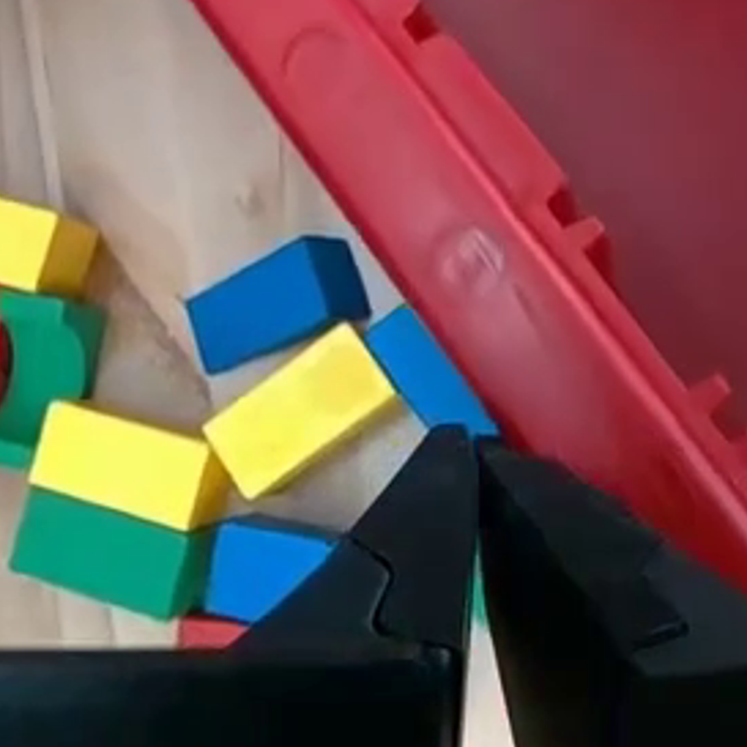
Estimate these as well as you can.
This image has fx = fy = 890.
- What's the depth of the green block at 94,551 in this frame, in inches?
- Its depth is about 11.9 inches.
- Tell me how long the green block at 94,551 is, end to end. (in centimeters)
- It's 6.9 centimeters long.
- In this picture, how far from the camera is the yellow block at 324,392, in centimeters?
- Its depth is about 28.6 centimeters.
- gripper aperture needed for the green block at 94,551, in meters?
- It measures about 0.030 meters.
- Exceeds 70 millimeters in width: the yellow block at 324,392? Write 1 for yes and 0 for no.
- 0
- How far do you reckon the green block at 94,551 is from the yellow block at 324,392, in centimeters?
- The distance is about 9.8 centimeters.
